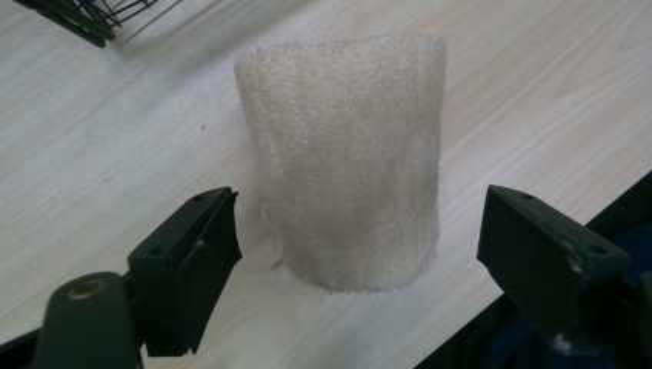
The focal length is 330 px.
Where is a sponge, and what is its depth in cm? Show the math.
Position in the image: (346, 154)
Opposite edges: (340, 40), (340, 291)
Span in the image = 291 - 40 = 251 px
True span ≈ 7.1 cm
Distance = focal length · true span / span in the image = 330 · 7.1 / 251 = 9.3 cm
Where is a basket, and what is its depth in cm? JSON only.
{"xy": [83, 20], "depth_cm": 10.0}
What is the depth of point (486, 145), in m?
0.162
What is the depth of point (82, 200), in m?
0.133
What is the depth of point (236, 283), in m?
0.149
